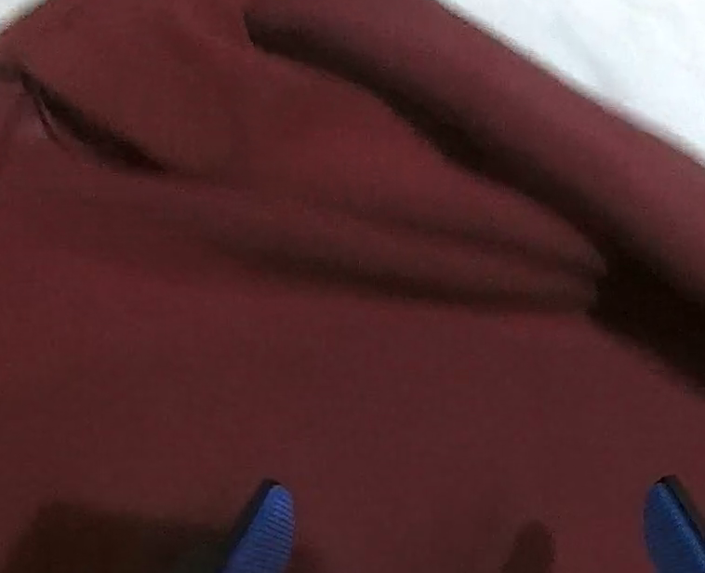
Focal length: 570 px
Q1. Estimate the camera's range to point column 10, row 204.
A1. 195 mm or so.

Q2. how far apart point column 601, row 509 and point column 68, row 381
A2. I get 170 mm.

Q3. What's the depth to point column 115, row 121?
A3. Around 194 mm.

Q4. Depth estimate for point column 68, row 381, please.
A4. Point column 68, row 381 sits about 168 mm away.

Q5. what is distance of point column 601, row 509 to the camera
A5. 150 mm.

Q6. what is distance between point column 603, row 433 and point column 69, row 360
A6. 171 mm or so.

